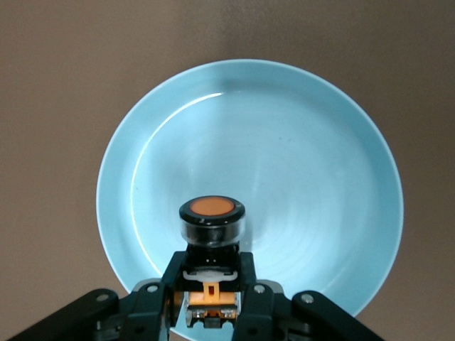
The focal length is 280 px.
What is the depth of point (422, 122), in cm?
16.4
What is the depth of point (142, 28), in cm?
17.3
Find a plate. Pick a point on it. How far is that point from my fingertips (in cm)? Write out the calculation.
Where the fingertips would meet: at (212, 277), depth ≈ 16.4 cm
Plate: at (259, 133), depth ≈ 16.8 cm
Forward = object depth − fingertip depth = 16.8 − 16.4 = 0.4 cm
Right of the fingertips ≈ 2.9 cm
Down from the fingertips ≈ -8.7 cm
Straight-line distance = √(forward² + right² + down²) = √(0.4² + 2.9² + (-8.7)²) = 9.2 cm
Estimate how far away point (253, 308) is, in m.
0.100
